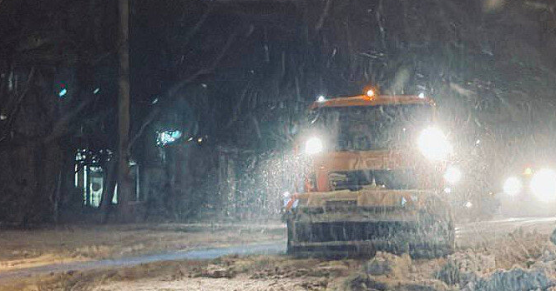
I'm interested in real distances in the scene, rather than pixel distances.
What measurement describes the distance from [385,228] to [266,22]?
1849 cm

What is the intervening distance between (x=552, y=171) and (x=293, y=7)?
10.4 metres

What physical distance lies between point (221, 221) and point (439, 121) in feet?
45.5

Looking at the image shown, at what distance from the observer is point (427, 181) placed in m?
18.7

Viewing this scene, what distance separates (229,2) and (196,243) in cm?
1276

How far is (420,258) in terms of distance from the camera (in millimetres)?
17122

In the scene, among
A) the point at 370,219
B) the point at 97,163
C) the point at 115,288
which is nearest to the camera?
the point at 115,288

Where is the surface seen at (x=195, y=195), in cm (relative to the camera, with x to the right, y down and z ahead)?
(-289, 176, 3762)

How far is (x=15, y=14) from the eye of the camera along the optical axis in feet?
96.2

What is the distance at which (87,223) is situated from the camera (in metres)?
30.2

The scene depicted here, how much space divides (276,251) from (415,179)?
2.93 meters

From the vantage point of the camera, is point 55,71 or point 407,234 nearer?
point 407,234

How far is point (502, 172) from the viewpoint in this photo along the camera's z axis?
1339 inches

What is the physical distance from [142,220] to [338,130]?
13694 mm

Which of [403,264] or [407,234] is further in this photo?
[407,234]

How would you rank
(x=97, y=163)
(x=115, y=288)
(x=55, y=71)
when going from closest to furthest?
(x=115, y=288) < (x=55, y=71) < (x=97, y=163)

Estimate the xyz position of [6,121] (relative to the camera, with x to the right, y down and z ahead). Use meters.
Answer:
(-7.86, -0.70, 31.01)

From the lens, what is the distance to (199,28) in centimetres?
3328

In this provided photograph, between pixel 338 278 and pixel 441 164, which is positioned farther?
pixel 441 164

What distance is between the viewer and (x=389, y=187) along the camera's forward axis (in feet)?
61.4

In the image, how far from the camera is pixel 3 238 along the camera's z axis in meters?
23.0

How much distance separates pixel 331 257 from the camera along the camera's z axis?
1769 cm

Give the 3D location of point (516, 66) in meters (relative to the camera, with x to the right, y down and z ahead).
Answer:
(8.88, -2.95, 39.88)
